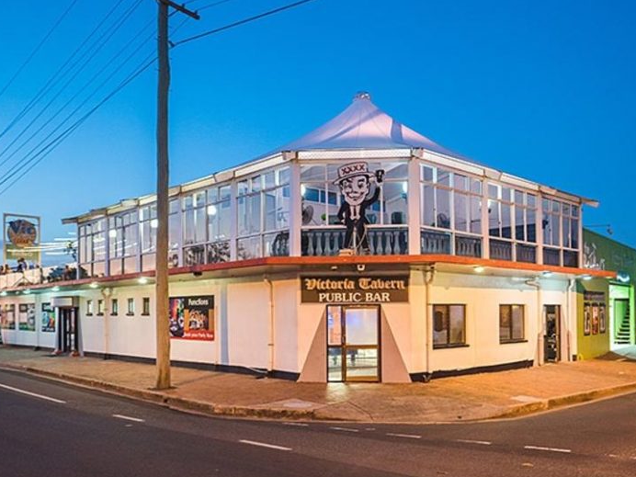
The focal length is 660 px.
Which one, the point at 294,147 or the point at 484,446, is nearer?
the point at 484,446

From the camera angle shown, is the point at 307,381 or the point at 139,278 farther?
the point at 139,278

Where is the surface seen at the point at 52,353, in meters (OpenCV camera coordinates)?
(-11.90, 5.15, 29.58)

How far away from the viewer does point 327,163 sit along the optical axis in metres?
18.1

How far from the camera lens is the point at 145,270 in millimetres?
24838

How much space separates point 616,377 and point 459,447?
1180 cm

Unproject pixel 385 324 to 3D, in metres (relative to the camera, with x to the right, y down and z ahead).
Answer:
(1.80, 2.30, 17.68)

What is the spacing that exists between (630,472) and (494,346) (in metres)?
12.3

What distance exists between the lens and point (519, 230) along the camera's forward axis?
22.4 meters

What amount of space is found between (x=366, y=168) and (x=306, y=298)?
386 centimetres

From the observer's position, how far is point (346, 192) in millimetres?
17906

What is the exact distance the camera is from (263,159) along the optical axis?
61.7ft

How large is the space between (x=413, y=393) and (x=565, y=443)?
19.1ft

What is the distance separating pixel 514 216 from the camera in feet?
72.0

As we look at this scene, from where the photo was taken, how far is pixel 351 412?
13629 mm

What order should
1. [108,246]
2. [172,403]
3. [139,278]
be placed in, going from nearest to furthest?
[172,403]
[139,278]
[108,246]

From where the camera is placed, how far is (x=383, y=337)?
17.6 meters

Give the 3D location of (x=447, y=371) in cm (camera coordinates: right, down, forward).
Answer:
(361, 373, 1855)

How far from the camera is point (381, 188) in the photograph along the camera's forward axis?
699 inches

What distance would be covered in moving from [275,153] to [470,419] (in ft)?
30.3

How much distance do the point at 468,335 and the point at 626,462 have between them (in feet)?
35.0

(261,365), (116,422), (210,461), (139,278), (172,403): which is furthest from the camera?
(139,278)

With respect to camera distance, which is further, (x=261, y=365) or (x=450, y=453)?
(x=261, y=365)
